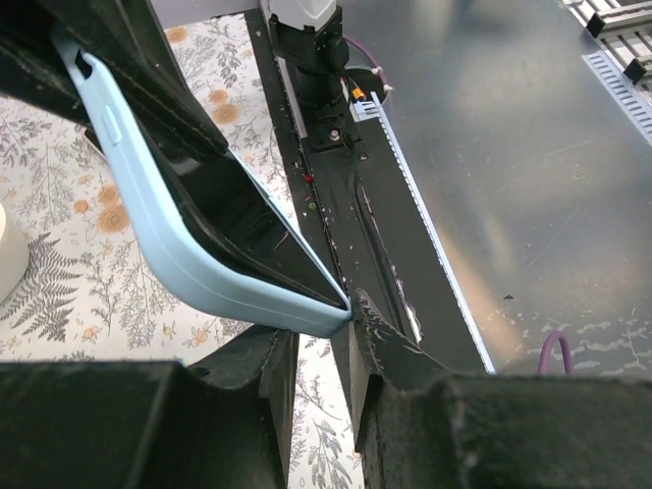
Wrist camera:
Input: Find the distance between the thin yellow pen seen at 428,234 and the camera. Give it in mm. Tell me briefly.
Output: The camera can't see the thin yellow pen from here.
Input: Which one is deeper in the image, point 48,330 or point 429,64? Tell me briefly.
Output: Point 429,64 is the farther one.
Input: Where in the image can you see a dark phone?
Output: 236,216
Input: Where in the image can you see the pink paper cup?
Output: This image doesn't seem to have a pink paper cup in it.
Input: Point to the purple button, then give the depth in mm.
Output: I don't see any purple button in this image.
